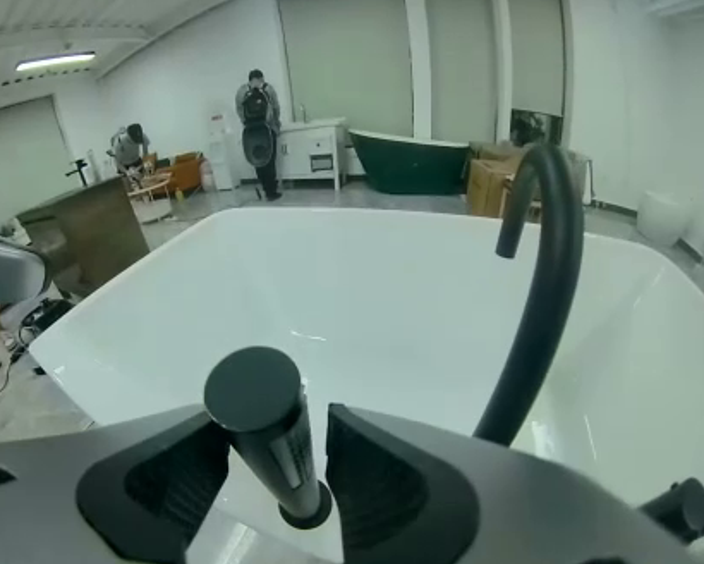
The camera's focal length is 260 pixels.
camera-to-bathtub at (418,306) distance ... 32.4 inches
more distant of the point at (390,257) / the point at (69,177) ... The point at (69,177)
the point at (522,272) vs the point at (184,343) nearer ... The point at (184,343)
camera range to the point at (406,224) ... 29.0 inches
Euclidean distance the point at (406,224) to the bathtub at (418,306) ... 10.1 inches
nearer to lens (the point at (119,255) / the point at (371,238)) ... The point at (371,238)
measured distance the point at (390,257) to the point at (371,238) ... 3.1 inches
